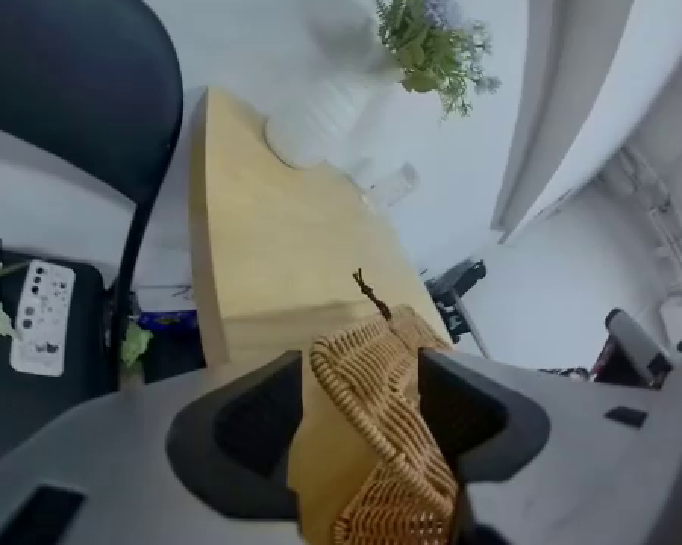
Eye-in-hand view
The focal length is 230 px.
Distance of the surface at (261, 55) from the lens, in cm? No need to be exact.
The depth is 22 cm.
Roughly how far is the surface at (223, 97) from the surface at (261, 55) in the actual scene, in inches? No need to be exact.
Somewhere around 3 in.
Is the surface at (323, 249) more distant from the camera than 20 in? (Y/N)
N
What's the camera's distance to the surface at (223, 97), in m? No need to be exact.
It's 0.23 m away.
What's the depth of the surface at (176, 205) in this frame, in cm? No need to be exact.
The surface at (176, 205) sits about 34 cm away.
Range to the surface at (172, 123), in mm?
Looks like 187 mm.
